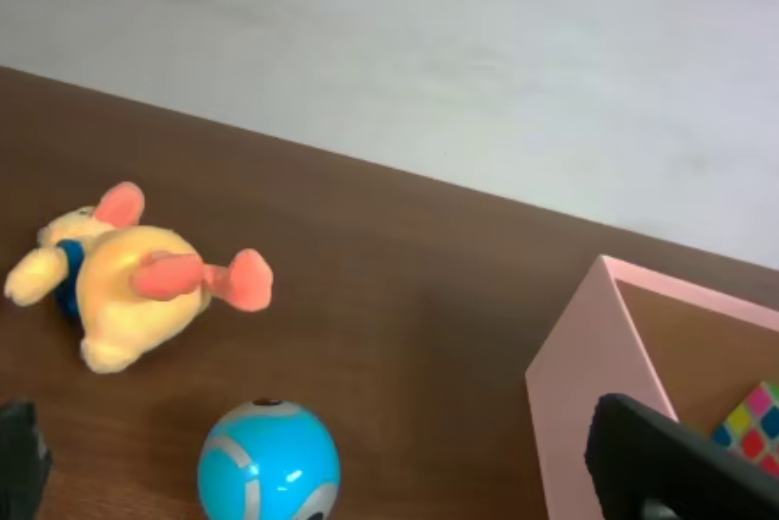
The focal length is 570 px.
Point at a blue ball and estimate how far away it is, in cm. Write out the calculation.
Position in the image: (268, 459)
Edge pixels: (198, 470), (339, 470)
Span in the image = 339 - 198 = 141 px
Physical span ≈ 5.6 cm
Distance = focal length · physical span / span in the image = 570 · 5.6 / 141 = 22.6 cm
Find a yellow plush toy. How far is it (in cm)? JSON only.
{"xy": [127, 275], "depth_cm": 27.6}
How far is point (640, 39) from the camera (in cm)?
55.0
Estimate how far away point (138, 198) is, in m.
0.340
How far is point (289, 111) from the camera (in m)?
0.598
